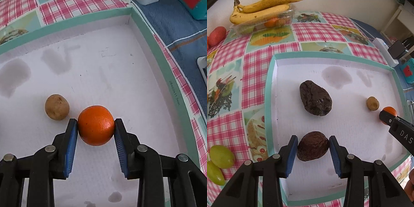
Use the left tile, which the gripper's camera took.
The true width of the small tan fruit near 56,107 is 2.6 centimetres.
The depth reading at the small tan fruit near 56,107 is 12.6 centimetres.
